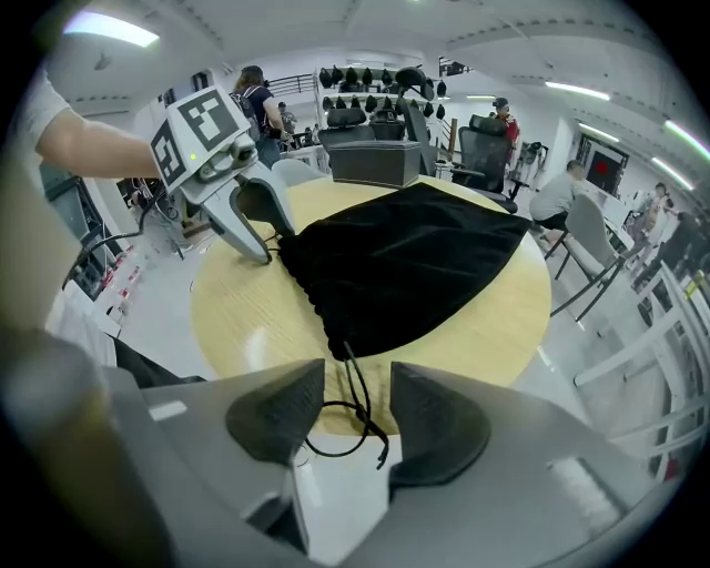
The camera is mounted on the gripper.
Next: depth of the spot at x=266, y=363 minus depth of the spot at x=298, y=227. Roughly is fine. approx. -0.14 m
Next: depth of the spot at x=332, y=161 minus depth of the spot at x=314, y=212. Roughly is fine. approx. 0.09 m
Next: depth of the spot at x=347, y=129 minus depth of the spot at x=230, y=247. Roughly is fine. approx. 0.95 m
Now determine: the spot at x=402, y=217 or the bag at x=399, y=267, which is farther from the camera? the spot at x=402, y=217
